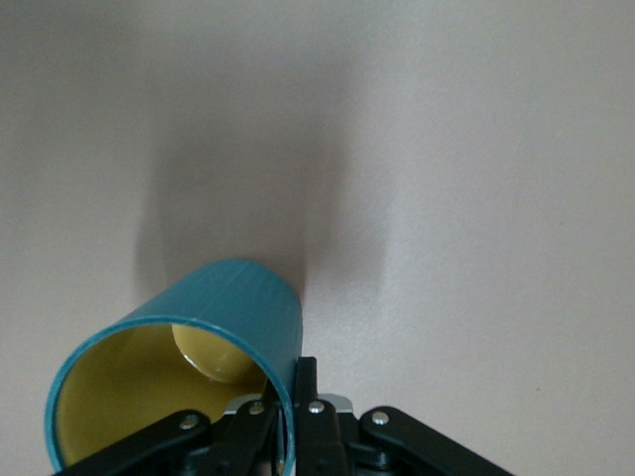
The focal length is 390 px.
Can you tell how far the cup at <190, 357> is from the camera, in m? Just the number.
0.20

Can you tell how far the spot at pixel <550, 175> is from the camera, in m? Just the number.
0.21

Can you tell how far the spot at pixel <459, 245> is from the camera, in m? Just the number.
0.21

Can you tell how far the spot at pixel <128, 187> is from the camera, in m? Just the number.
0.20

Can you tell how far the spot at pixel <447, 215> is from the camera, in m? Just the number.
0.21

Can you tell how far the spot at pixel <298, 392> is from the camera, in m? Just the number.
0.13

